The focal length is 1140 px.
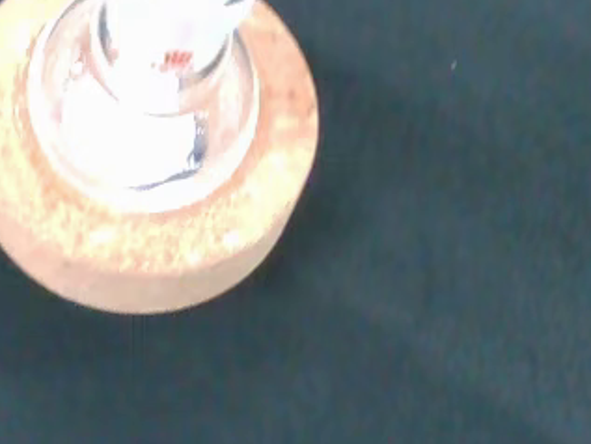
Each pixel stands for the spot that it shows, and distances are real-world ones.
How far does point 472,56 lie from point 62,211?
0.413ft

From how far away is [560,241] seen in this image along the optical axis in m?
0.293

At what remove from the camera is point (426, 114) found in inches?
11.76

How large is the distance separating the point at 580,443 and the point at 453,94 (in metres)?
0.095

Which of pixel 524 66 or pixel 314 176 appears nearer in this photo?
pixel 314 176

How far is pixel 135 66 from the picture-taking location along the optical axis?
223 mm

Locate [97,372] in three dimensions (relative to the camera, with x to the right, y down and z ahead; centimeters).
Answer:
(-4.5, 3.4, 25.7)

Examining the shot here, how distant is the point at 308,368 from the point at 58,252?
0.067 m

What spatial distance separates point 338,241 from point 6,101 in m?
0.087

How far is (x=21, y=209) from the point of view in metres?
0.237

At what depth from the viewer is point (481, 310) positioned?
28.2 centimetres

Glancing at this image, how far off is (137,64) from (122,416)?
0.267 ft

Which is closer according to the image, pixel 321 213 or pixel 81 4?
pixel 81 4

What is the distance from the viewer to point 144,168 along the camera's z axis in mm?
240

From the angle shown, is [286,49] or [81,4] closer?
[81,4]

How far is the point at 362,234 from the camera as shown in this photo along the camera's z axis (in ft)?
0.928

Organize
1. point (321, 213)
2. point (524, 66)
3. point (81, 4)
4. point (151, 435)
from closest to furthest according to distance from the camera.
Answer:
point (81, 4)
point (151, 435)
point (321, 213)
point (524, 66)

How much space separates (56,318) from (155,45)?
0.076 meters

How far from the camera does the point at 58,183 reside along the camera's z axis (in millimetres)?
238

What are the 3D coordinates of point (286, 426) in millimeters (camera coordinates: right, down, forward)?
(-2, 47, 261)

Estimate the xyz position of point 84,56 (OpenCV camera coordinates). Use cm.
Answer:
(-4.2, -3.3, 23.1)

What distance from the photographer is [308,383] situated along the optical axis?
26.6 centimetres

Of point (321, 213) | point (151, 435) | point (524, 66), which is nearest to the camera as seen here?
point (151, 435)
